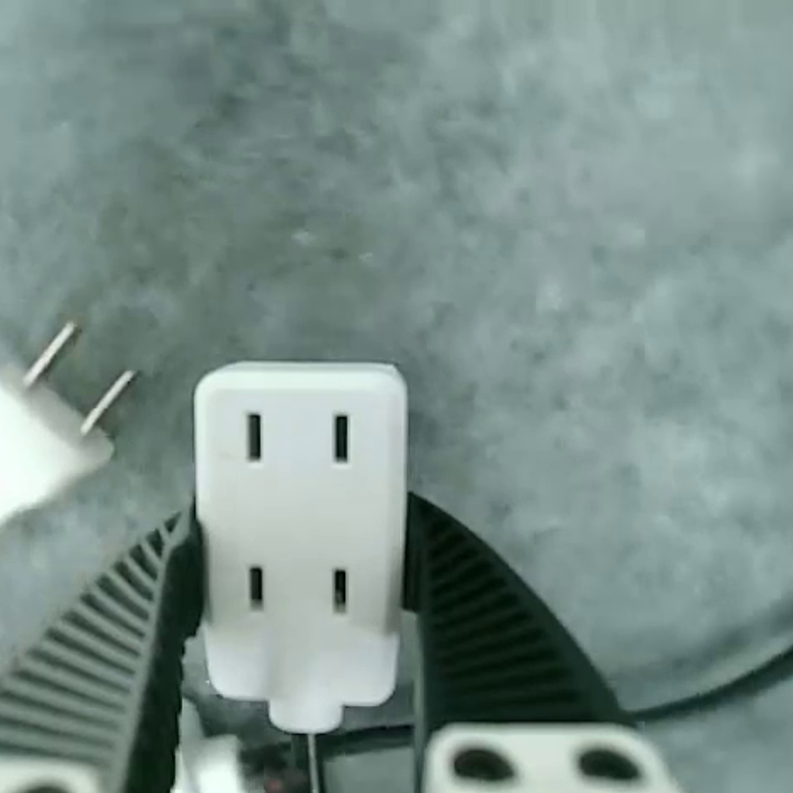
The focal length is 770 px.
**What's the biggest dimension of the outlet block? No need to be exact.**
approx. 2 in

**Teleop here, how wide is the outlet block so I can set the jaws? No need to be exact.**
approx. 1 in

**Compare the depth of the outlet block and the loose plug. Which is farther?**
the loose plug

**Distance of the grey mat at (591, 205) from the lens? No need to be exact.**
approx. 5 in

